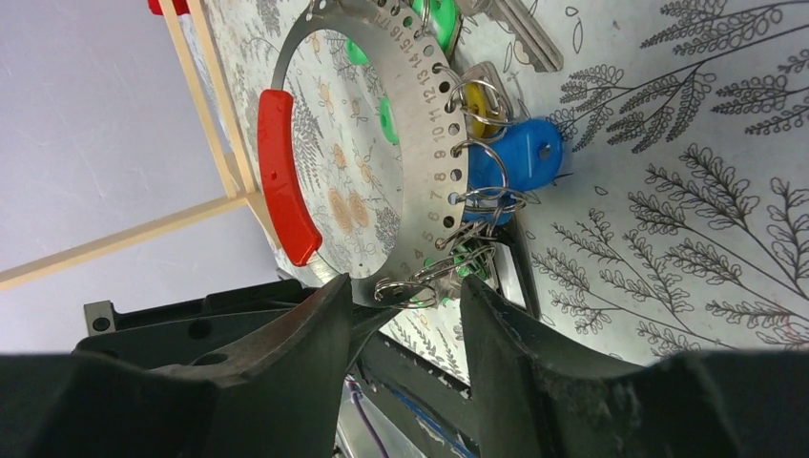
The metal key at column 549, row 56 is the target; the vertical direction the red plastic grip at column 299, row 234 needs to travel in the image is up.
Moving the metal key at column 549, row 56 over to the red plastic grip at column 299, row 234 requires a horizontal shift in the frame to the left.
The depth of the metal key at column 549, row 56 relative to the red plastic grip at column 299, row 234, from the camera's perspective: closer.
